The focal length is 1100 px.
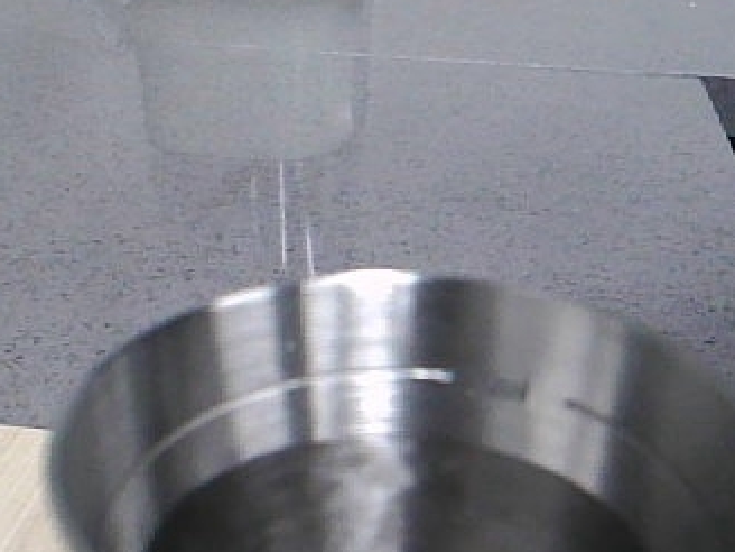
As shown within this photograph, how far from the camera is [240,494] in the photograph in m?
0.132

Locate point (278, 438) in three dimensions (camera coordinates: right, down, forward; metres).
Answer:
(-0.011, 0.020, 0.136)

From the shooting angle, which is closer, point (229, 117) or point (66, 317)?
point (66, 317)

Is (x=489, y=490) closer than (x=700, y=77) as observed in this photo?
Yes

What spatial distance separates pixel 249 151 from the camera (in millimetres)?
581

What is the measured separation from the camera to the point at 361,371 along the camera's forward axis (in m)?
0.138

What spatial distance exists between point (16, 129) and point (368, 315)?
50.3cm

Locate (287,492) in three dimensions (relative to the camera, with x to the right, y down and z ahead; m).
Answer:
(-0.010, 0.026, 0.135)

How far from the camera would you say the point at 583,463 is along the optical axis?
0.131m

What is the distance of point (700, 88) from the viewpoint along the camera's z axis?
69.9cm

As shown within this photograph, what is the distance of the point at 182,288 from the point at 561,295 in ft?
0.503

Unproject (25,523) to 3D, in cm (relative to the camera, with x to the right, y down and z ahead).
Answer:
(-8.9, 6.4, 28.9)

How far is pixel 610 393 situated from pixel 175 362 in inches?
1.97

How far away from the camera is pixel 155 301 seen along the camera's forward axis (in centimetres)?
43.5

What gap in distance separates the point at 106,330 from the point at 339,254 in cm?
11.0

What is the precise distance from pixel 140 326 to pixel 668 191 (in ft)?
0.911

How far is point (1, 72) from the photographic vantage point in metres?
0.679

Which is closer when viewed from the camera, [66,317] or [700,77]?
[66,317]

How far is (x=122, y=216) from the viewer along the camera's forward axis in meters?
0.504

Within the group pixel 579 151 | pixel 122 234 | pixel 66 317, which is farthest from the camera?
pixel 579 151

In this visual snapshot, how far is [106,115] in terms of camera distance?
62.2 cm

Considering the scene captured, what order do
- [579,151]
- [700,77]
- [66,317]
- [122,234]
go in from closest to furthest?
[66,317], [122,234], [579,151], [700,77]

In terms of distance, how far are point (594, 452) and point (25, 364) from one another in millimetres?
300
